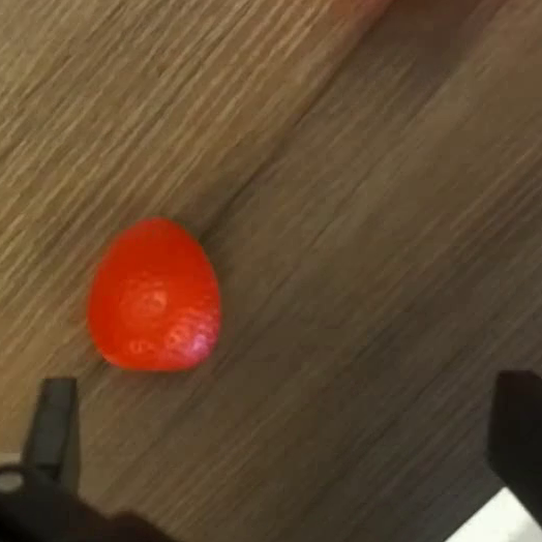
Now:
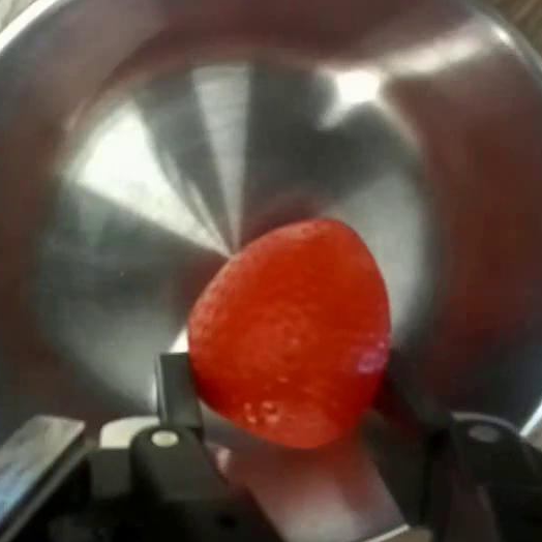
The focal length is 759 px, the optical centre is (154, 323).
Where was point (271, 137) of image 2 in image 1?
out of view
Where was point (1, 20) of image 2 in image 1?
out of view
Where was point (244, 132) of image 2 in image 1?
out of view
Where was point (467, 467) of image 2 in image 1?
on the gripper
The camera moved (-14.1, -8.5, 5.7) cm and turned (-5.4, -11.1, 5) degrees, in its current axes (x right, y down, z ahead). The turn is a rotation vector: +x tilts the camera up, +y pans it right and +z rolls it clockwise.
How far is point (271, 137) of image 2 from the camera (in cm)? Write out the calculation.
Same point in image 1: out of view, so can't triangulate
Depth ≈ 16.3 cm
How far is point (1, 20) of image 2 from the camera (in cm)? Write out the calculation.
Same point in image 1: out of view, so can't triangulate
Depth ≈ 15.9 cm
